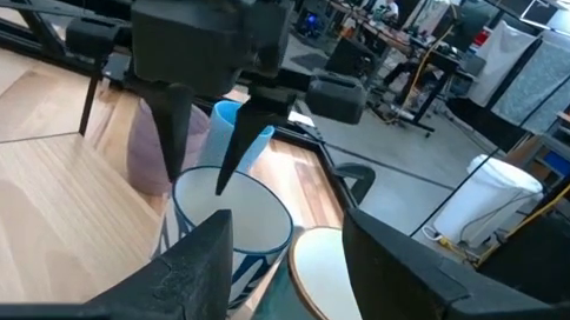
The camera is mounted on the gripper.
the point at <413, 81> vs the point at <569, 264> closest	point at <569, 264>
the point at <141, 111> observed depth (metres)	0.41
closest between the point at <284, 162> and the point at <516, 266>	point at <284, 162>
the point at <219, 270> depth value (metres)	0.08
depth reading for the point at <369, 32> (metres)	4.91
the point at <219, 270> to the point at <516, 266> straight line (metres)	2.54
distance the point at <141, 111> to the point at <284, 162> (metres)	0.34
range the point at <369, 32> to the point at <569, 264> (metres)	3.65
